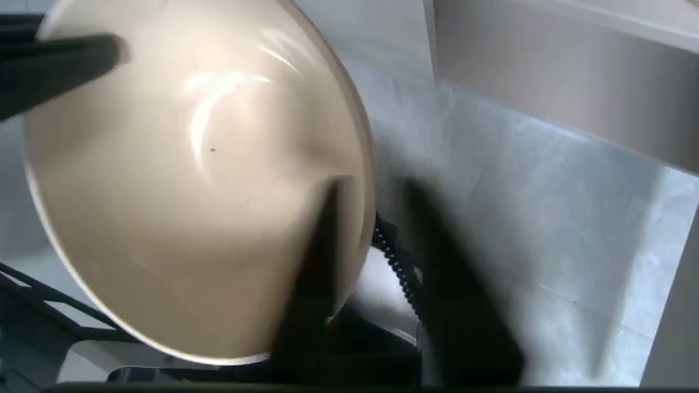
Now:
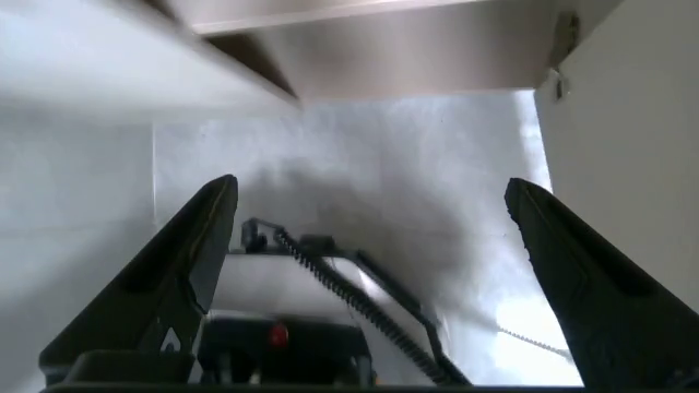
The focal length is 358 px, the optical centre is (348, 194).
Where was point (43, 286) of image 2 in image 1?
hidden
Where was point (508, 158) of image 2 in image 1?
[619, 230]
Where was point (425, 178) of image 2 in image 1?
[520, 211]
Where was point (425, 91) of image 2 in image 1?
[587, 130]
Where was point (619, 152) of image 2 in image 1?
out of view
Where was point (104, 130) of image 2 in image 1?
hidden
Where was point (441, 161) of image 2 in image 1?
[547, 201]
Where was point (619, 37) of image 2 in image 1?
out of view
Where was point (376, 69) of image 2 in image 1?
[544, 82]
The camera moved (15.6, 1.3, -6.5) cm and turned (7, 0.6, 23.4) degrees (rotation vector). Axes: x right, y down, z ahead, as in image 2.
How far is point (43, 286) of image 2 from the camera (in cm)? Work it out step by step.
In image 1: hidden, so can't triangulate
Depth by eye ≈ 65.0 cm
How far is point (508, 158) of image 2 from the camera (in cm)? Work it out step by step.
In image 1: (619, 230)
Lens distortion: small
Corrected for the turn = (619, 230) rotated by (-7, -0.6, -23.4) degrees = (614, 163)
Shift in x = 614 - 508 = 106 px
Pixels from centre = 614 - 348 = 266 px
Depth = (focal length · move right - pixels from centre · move ahead) / shift = (358 · 15.6 - 266 · (-6.5)) / 106 = (5584.8 - (-1729)) / 106 = 7313.8 / 106 = 69.0 cm
